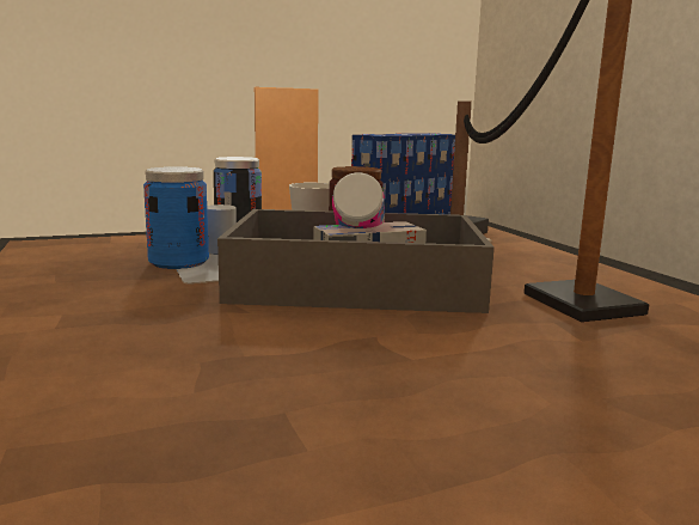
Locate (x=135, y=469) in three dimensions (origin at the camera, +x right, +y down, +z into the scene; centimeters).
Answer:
(-13.1, 12.6, 36.3)

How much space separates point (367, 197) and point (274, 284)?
154 millimetres

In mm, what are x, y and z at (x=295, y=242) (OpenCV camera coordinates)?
(-58, -22, 643)

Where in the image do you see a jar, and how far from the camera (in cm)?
(359, 201), 70.6 cm

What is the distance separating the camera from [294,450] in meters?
0.39

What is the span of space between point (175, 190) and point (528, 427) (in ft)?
1.77

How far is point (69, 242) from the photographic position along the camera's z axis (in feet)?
3.12

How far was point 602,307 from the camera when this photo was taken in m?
0.64

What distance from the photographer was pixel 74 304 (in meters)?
0.66

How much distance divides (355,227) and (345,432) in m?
0.35

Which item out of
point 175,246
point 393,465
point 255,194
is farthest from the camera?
point 255,194

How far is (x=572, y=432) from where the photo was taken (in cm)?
41.7

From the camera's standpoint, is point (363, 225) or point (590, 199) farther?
point (363, 225)

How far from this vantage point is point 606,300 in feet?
2.18

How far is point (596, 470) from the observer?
37.3cm

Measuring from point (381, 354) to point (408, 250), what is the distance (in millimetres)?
143

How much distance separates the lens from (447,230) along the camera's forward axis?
0.83 m

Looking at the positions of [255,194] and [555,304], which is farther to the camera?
[255,194]
